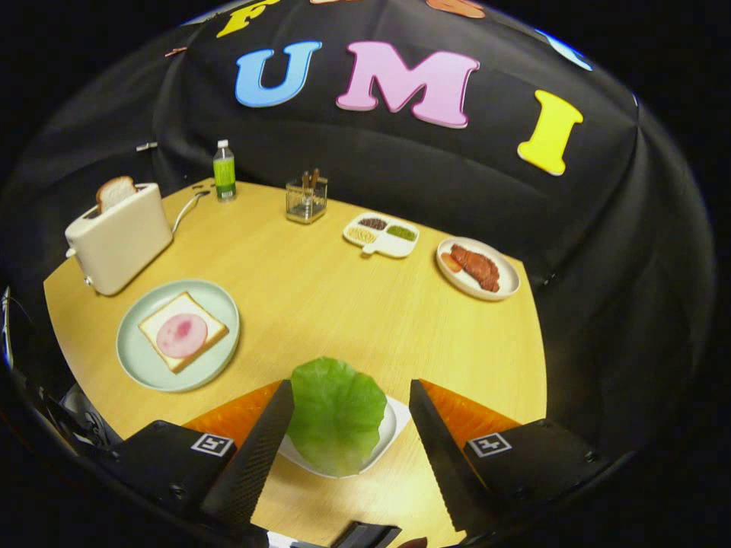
Q: How long would a straight line from point (477, 360) to the green bottle at (224, 170) be?
[A] 155.4 cm [B] 77.7 cm
A: B
Q: How long would a straight line from the white tray at (390, 434) to the wooden table at (321, 289) be?
[A] 27.3 cm [B] 41.0 cm
A: A
Q: How long would a straight line from point (384, 232) to point (241, 387) be?
[A] 45.3 cm [B] 82.0 cm
A: A
Q: How long would a straight line from point (478, 229) to point (440, 294) be?
[A] 38.1 cm [B] 63.8 cm
A: A
Q: How long would a straight line from point (413, 293) to point (241, 348) be?
[A] 14.1 cm [B] 3.3 cm [C] 6.8 cm [D] 29.1 cm
A: D
Q: What depth would a depth sensor at the camera report for the green bottle at (224, 170)?
[A] 56.3 cm [B] 36.0 cm
A: A
Q: How far is the white tray at (390, 434) from me, looking through this camera?
[A] 21.6 cm [B] 47.5 cm
A: A
Q: So how far away from us is the wooden table at (321, 289) in this picture?
[A] 83.8 cm [B] 173.5 cm [C] 40.5 cm
A: C
